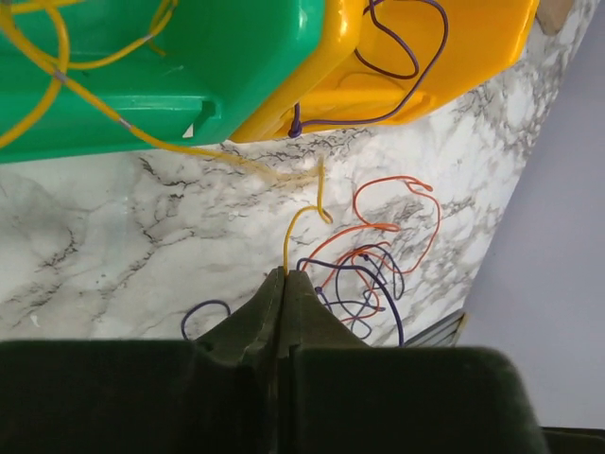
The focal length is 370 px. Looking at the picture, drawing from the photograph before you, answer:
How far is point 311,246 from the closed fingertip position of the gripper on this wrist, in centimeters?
12.3

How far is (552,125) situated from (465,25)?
501mm

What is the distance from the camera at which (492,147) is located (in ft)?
1.437

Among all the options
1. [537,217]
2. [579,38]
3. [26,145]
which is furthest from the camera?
[537,217]

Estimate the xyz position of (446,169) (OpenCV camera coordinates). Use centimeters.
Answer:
(14.4, -6.3, 37.7)

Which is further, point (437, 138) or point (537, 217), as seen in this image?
point (537, 217)

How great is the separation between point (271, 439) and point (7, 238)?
0.417ft

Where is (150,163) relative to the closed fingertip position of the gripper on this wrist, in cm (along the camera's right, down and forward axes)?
(-6.2, -4.9, 1.4)

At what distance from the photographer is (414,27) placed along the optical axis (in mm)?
175

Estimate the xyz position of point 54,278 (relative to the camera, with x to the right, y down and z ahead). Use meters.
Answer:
(-0.106, 0.020, 0.155)

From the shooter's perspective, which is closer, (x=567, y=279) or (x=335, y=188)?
(x=335, y=188)

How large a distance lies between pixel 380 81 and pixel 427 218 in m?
0.243

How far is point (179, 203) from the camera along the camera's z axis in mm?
181

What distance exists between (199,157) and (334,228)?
0.131m

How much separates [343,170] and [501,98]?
25.4cm

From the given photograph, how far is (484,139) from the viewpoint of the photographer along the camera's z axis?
0.412 metres

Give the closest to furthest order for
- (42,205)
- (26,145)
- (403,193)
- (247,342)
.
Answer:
(247,342), (26,145), (42,205), (403,193)

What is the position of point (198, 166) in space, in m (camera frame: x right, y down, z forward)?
(-0.052, -0.031, 0.180)

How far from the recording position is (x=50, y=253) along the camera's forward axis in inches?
5.89

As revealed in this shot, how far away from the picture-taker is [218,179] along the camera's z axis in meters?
0.191

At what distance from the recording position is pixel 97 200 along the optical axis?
0.505ft

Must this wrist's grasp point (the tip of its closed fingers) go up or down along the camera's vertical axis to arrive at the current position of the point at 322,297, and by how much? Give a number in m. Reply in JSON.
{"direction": "down", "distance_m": 0.036}

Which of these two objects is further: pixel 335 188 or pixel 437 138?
pixel 437 138

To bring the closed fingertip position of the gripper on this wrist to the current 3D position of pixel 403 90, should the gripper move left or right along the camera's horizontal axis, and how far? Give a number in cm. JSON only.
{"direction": "right", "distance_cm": 5.4}

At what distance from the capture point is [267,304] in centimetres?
10.3

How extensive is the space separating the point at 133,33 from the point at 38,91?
56mm

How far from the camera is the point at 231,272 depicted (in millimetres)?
226
